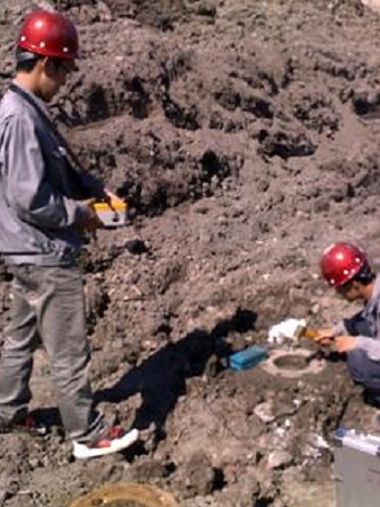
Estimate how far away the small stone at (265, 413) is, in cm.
565.6
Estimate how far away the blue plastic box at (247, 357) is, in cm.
616.8
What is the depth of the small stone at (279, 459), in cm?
515.2
